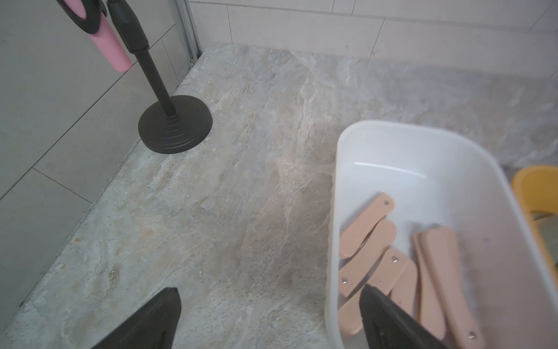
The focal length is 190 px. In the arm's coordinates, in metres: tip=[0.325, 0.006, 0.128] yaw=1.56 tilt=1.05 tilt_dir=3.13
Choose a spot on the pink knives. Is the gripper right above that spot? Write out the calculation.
Pink knives: pixel (365, 233)
Spot straight below the gripper: (271, 307)
Offset right in the image ≈ 0.107 m
Offset up in the image ≈ 0.069 m
Image right, in the arm's axes = (cos(yaw), sin(yaw)) = (cos(1.56), sin(1.56)) = (0.011, 1.000)
Image up, in the arm's axes = (-sin(yaw), cos(yaw)) = (-1.000, 0.011)
Move = offset right · image right + offset up · image up = 0.107 · (0.011, 1.000) + 0.069 · (-1.000, 0.011) = (-0.068, 0.108) m
New position = tip + move = (0.325, 0.006) + (-0.068, 0.108) = (0.257, 0.114) m
Length of the move = √((-0.068)² + 0.108²) = 0.128 m
Lined up (within 0.02 m)? 0.128 ≥ 0.02, so no
